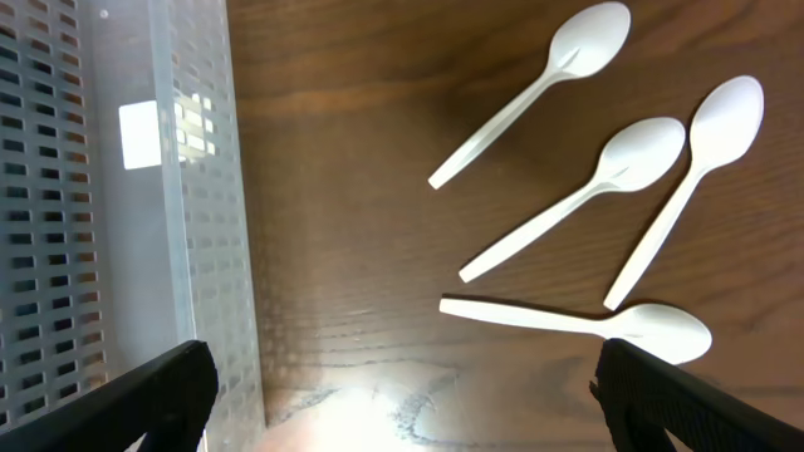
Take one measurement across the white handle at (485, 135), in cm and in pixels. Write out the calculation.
Physical span ≈ 10.7 cm
Endpoints: (431, 185), (556, 72)
Span in pixels = sqrt((556 - 431)^2 + (185 - 72)^2) = 169 px
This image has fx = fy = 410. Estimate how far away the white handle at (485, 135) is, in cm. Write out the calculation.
Distance from the camera = focal length * physical span / span in pixels = 410 * 10.7 / 169 = 26.0 cm
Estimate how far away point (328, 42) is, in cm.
27.3
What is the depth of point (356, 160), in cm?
27.1
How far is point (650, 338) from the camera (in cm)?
25.0
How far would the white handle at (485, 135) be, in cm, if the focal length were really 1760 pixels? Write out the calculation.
Distance from the camera = focal length * physical span / span in pixels = 1760 * 10.7 / 169 = 111.4 cm
